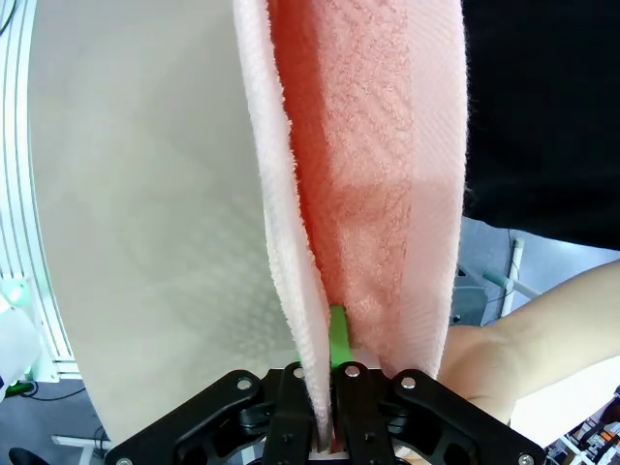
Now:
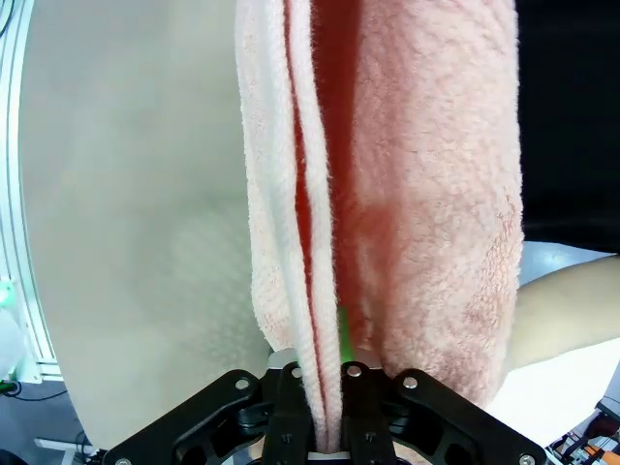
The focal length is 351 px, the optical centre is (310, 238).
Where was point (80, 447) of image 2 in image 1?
[99, 442]
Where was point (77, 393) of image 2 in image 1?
[95, 392]
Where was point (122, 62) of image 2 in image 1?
[133, 48]
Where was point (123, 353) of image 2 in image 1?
[143, 348]
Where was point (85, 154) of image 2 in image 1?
[98, 144]
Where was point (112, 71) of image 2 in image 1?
[123, 57]
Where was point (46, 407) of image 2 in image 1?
[64, 404]
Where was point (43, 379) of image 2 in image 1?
[60, 377]
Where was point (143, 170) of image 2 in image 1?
[159, 157]
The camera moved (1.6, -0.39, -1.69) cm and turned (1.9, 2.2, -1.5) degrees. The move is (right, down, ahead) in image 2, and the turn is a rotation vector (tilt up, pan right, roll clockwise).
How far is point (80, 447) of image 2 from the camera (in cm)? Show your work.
Same point in image 1: (99, 442)
Lens distortion: too large to triangulate
Estimated depth ≈ 136.8 cm
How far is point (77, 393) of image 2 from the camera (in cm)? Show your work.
Same point in image 1: (95, 392)
Lens distortion: too large to triangulate
Estimated depth ≈ 46.8 cm
